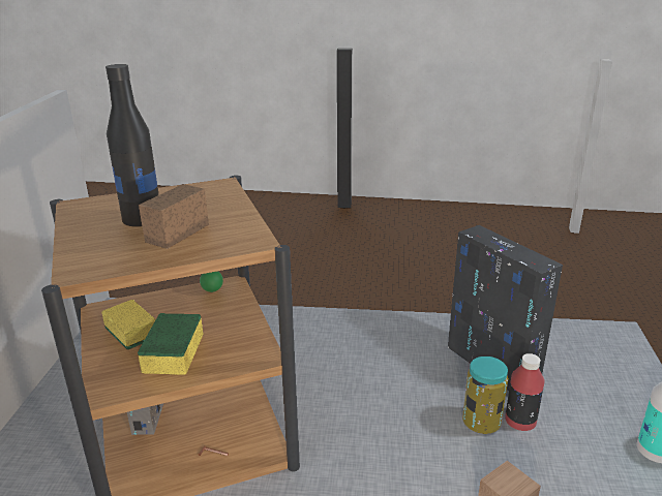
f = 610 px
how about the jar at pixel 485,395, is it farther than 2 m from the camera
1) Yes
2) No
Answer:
2
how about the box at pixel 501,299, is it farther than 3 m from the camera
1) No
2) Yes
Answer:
1
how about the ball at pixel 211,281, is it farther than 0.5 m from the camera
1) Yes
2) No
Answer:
1
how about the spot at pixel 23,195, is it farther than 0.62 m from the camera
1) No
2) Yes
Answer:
2
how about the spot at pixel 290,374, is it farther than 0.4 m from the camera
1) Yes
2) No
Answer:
1
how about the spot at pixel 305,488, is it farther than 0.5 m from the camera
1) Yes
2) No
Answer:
1
